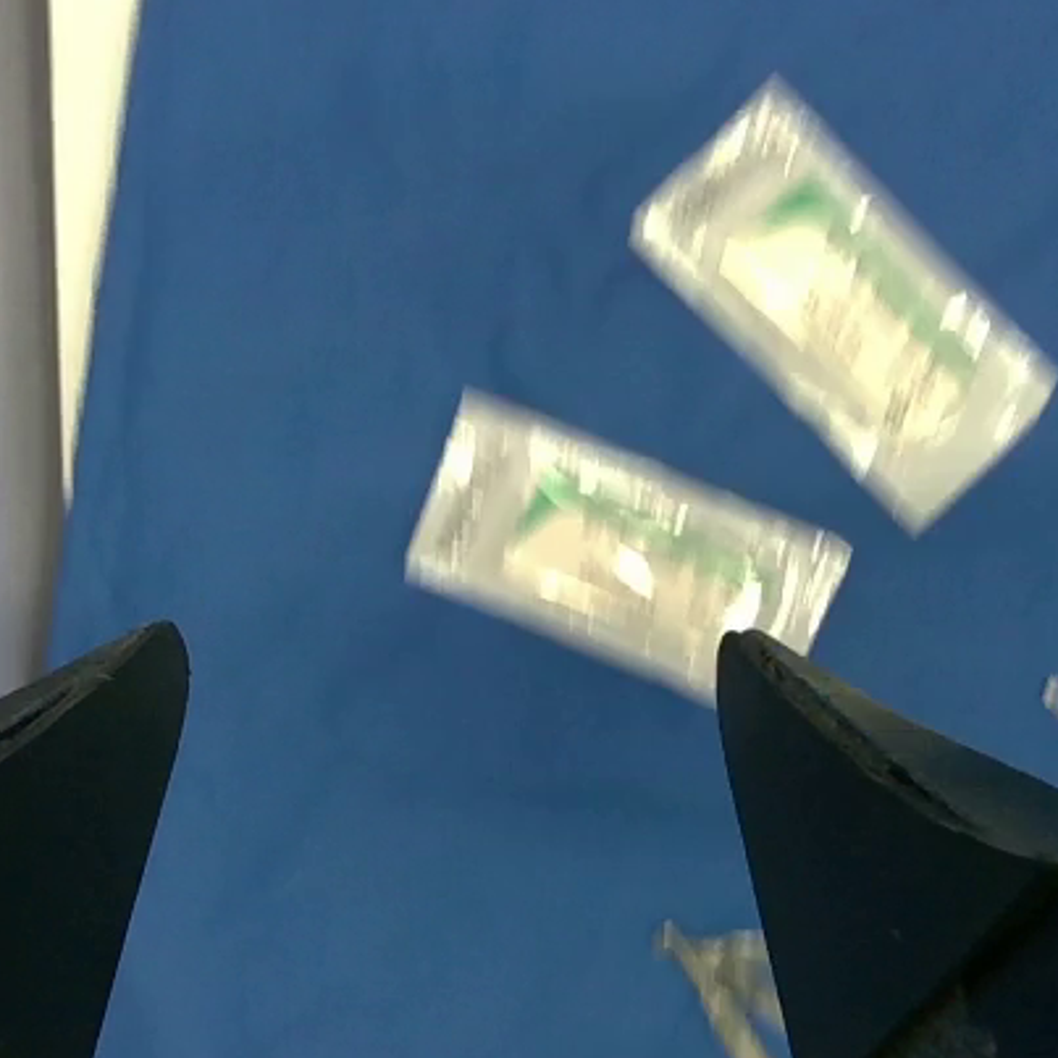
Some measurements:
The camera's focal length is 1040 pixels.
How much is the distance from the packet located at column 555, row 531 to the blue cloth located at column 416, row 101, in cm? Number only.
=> 14.7
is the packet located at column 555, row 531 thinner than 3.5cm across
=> no
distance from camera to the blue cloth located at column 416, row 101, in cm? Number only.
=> 33.6
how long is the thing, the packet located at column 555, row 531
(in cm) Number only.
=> 12.9
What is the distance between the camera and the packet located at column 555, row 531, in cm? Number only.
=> 33.2
